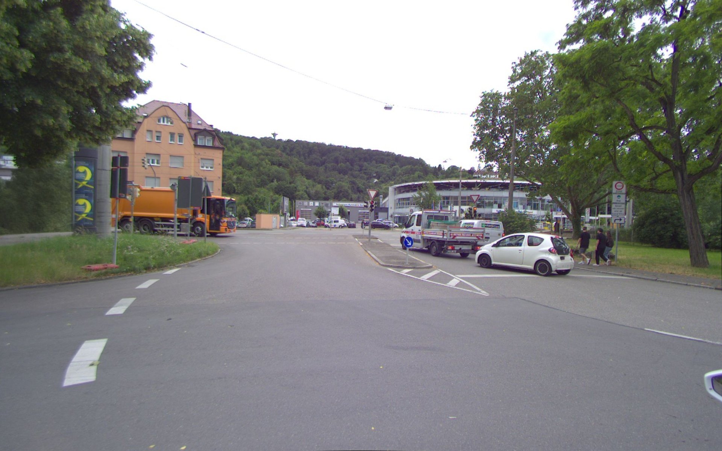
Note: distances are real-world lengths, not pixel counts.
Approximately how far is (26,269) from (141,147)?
49.7 meters

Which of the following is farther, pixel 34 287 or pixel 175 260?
pixel 175 260

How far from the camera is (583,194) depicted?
115 ft

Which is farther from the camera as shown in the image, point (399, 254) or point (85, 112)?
point (399, 254)

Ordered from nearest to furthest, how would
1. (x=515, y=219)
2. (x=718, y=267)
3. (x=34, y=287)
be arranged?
(x=34, y=287) → (x=718, y=267) → (x=515, y=219)

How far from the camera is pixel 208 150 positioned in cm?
5536

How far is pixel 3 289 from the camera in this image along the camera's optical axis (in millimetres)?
8025

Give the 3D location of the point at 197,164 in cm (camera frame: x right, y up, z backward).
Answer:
(-2466, 912, -5480)

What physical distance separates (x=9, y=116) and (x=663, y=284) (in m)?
19.3

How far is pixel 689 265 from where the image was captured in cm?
1602

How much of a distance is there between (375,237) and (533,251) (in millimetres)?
16664

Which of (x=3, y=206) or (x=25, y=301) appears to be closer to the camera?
(x=25, y=301)

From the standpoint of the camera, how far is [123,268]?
1112 centimetres

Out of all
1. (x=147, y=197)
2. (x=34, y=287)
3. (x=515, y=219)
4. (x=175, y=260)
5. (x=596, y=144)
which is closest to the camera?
(x=34, y=287)

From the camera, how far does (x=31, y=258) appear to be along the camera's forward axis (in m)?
9.77

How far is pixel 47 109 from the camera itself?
8.85 meters

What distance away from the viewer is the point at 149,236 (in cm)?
1741

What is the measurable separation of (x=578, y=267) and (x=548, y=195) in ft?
73.7

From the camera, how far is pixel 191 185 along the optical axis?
1931 centimetres

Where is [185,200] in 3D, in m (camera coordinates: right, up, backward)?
(-9.30, 1.39, -19.29)

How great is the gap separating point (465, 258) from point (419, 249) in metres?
3.84

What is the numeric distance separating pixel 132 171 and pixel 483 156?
46.4 meters

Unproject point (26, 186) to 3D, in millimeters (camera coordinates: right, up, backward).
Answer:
(-50314, 5905, -55269)
